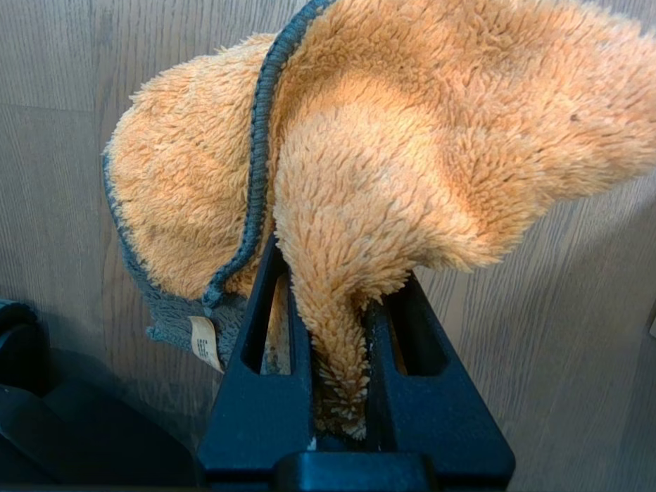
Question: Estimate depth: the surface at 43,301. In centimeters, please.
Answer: approximately 48.9 centimeters

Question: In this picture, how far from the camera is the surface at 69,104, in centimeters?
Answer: approximately 42.9 centimeters

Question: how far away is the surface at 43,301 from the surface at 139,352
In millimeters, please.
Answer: approximately 122 millimeters

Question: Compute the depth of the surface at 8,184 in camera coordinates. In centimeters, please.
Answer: approximately 45.1 centimeters

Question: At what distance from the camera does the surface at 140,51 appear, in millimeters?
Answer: approximately 415 millimeters

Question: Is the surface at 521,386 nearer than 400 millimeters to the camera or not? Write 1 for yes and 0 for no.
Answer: 0

